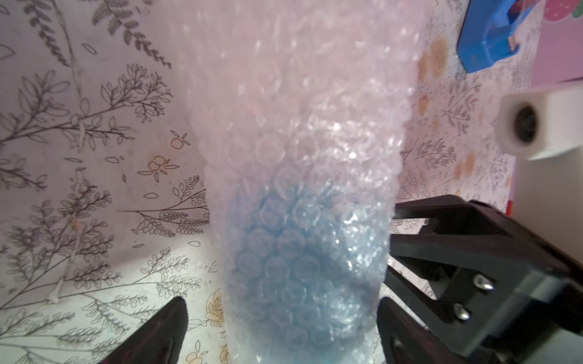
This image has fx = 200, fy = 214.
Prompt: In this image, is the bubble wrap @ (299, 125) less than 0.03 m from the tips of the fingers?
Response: No.

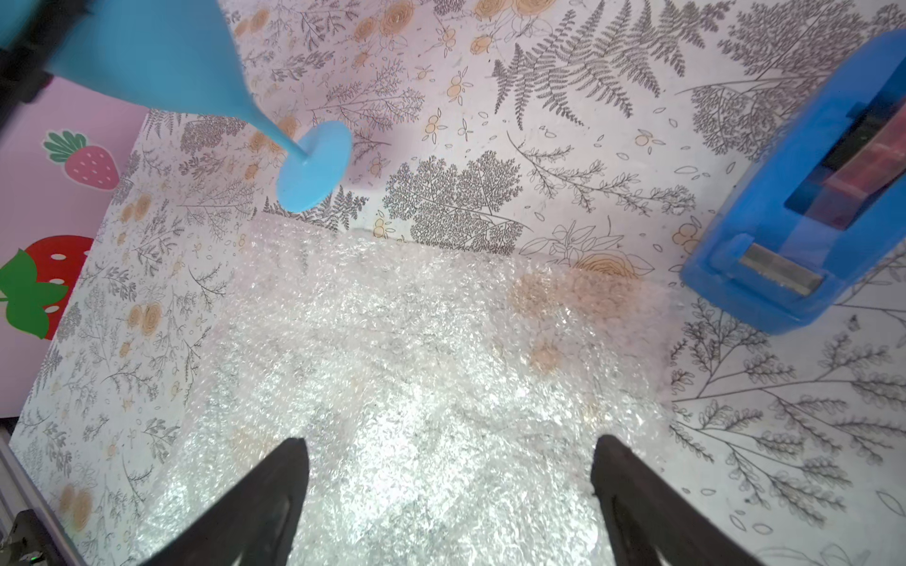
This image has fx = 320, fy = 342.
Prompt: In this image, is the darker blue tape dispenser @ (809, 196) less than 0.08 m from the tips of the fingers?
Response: No.

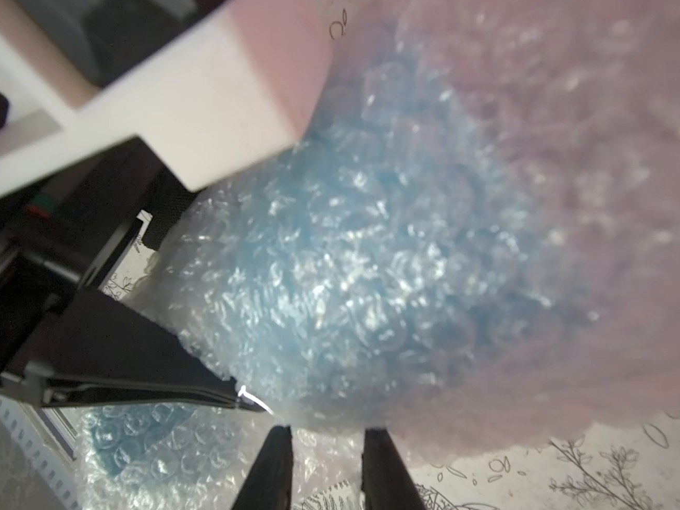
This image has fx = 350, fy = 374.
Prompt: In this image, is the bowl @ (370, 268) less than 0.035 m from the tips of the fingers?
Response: No.

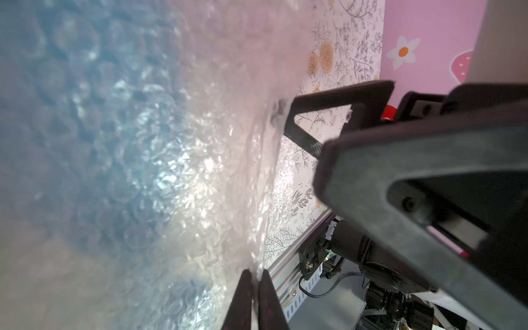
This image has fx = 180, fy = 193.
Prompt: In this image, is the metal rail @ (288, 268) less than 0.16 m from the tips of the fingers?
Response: No.

